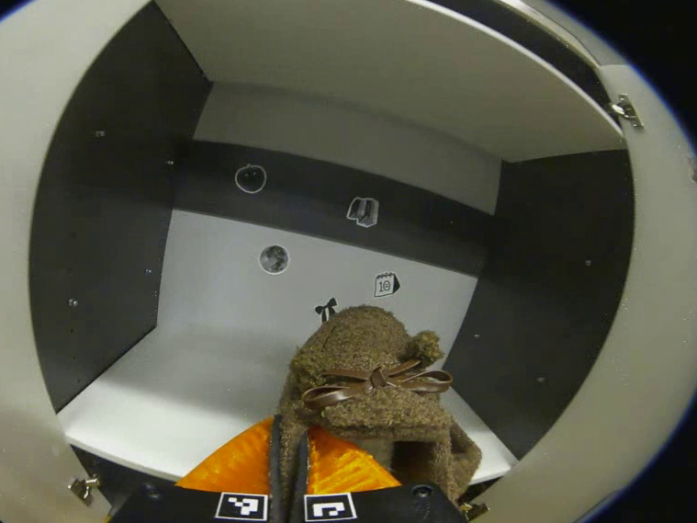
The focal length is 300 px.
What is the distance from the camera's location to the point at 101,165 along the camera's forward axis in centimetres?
15.7

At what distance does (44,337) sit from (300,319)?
13.48 inches

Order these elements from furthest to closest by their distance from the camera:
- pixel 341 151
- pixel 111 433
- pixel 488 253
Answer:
1. pixel 488 253
2. pixel 341 151
3. pixel 111 433

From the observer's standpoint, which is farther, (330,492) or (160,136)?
(160,136)

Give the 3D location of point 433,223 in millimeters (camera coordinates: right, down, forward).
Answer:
(131, -65, 431)

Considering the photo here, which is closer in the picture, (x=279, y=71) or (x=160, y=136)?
(x=160, y=136)

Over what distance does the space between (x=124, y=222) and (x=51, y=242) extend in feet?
0.37

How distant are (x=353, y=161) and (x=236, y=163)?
0.523ft

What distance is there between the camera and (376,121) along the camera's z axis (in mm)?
381

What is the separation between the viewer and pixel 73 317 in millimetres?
155

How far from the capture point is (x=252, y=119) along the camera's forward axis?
349 millimetres

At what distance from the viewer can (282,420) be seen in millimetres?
116

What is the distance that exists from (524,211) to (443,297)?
20.4 cm

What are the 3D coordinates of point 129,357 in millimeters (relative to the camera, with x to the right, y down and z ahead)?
(-263, 131, 266)

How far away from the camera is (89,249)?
171 mm

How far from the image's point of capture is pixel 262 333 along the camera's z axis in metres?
0.42

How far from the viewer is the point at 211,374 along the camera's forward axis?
30.2cm

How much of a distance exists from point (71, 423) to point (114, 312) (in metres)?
0.15

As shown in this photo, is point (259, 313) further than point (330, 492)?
Yes

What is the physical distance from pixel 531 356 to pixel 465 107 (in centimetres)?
35.6

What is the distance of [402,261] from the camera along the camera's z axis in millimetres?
435

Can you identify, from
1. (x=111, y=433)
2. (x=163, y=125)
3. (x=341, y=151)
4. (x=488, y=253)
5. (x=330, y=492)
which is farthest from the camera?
(x=488, y=253)

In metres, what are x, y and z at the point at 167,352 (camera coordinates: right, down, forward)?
(-0.235, 0.136, 0.316)
